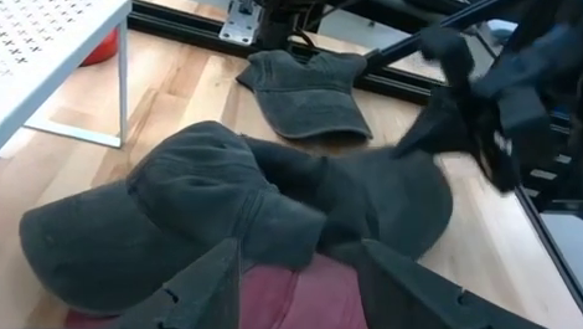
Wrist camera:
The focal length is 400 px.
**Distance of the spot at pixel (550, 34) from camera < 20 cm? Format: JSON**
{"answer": false}

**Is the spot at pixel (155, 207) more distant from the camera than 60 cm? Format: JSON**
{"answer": false}

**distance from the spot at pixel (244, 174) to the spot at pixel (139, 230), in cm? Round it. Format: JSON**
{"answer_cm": 8}

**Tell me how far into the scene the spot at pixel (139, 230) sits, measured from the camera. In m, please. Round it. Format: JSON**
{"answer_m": 0.27}

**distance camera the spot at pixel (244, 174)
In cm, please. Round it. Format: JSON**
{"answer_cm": 29}

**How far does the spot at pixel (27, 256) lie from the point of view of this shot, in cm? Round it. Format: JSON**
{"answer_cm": 25}

